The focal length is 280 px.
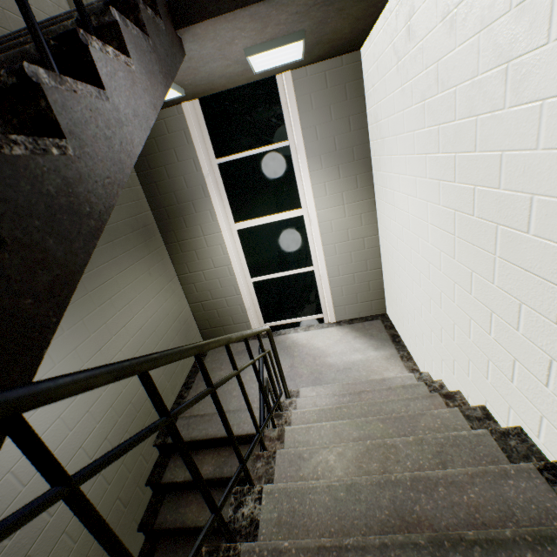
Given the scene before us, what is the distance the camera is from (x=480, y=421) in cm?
174

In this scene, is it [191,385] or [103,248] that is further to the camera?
[191,385]

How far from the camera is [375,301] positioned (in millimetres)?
4211

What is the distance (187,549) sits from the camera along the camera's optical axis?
2525 mm

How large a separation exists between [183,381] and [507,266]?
149 inches

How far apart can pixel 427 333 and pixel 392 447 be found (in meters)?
1.41

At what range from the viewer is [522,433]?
145cm

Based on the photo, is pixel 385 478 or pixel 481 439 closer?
pixel 385 478

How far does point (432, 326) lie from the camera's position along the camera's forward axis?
8.19 feet

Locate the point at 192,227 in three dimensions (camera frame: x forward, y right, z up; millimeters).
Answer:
(3936, -1211, 719)

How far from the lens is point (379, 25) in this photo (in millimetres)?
2385

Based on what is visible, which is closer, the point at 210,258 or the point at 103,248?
the point at 103,248

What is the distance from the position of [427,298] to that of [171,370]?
3.13 metres

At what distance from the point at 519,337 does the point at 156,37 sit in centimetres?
241

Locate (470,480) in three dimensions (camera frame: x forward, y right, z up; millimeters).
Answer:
(1170, 806, -850)

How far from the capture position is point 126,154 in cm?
103

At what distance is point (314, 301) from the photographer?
448 centimetres

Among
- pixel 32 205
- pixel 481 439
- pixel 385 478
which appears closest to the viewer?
pixel 32 205

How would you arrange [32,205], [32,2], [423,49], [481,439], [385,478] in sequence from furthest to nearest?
[32,2], [423,49], [481,439], [385,478], [32,205]

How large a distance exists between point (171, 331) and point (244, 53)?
3.21m

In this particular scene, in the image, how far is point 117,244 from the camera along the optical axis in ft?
10.1

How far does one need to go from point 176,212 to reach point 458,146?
335 centimetres

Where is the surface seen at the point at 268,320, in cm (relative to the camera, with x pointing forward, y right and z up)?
(468, -17, -71)
